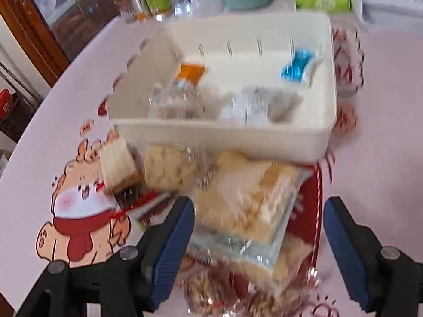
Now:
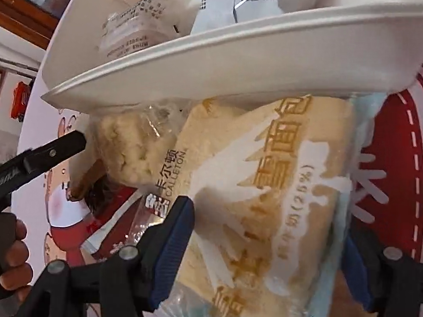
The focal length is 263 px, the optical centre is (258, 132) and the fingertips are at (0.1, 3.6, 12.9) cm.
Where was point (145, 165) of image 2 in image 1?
[179, 180]
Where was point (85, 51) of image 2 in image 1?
[133, 101]
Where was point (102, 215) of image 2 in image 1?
[129, 208]
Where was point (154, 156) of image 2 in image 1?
[186, 175]
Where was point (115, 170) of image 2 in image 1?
[153, 179]
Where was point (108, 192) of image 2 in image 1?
[139, 193]
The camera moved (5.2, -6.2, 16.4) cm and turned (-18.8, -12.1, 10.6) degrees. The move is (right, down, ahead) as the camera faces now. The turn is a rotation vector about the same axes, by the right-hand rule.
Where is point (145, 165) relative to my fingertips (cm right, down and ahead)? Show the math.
Same point in image 1: (179, 180)
Lens distortion: large, but it mostly cancels out here
Without the rotation = (179, 180) rotated by (18.8, 12.1, -10.6) degrees = (239, 101)
Parallax in x = 239 - 145 = 94 px
Pixels from centre = 239 - 258 = -19 px
Depth = (focal length × move right - pixels from centre × move ahead) / parallax = (263 × 5.2 - (-19) × 16.4) / 94 = (1367.6 - (-311.6)) / 94 = 1679.2 / 94 = 17.9 cm
Right of the camera ≈ -8.3 cm
Down from the camera ≈ 2.4 cm
From the fingertips = (right, down, depth) - fingertips = (-8.3, 2.4, 17.9) - (0.1, 3.6, 12.9) = (-8.4, -1.2, 5.0) cm
Would the fingertips close on that exact spot? no
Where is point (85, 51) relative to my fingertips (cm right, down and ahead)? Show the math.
Same point in image 1: (133, 101)
Lens distortion: too large to triangulate
Depth by eye ≈ 23.3 cm
Right of the camera ≈ -18.9 cm
Down from the camera ≈ -8.9 cm
From the fingertips = (right, down, depth) - fingertips = (-18.9, -8.9, 23.3) - (0.1, 3.6, 12.9) = (-19.0, -12.5, 10.4) cm
Would the fingertips close on that exact spot? no
